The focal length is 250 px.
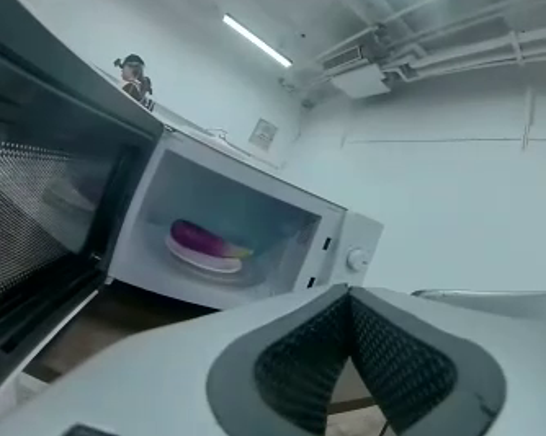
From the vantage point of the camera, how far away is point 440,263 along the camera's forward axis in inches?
67.53

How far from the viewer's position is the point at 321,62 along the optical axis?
3.096 meters

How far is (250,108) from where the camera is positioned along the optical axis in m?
4.340

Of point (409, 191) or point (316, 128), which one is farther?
point (316, 128)

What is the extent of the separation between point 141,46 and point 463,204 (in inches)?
194.25

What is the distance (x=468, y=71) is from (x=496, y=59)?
2.339ft

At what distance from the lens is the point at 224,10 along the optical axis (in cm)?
317.5

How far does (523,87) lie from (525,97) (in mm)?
128

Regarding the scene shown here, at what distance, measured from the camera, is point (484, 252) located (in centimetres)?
140.5

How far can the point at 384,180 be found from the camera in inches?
98.66

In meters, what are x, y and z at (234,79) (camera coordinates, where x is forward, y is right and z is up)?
(4.060, -0.800, 2.399)

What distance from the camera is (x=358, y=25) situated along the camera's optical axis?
2368 mm

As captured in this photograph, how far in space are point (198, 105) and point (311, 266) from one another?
429.6cm

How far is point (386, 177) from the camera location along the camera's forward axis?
2.502 m

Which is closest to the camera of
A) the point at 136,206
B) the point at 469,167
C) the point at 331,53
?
the point at 136,206

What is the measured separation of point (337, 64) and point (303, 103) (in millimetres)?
1879

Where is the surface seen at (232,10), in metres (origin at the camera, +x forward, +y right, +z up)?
(3.149, -0.858, 3.150)

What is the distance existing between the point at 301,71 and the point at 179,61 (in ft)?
6.825

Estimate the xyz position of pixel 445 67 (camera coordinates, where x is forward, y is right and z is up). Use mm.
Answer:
(1686, 1616, 1440)

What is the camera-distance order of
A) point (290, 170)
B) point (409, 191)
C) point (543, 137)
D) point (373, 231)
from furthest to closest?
point (290, 170), point (409, 191), point (543, 137), point (373, 231)

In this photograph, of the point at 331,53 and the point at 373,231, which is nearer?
the point at 373,231

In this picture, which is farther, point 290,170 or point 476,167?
point 290,170

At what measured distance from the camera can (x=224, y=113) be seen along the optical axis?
421.2cm
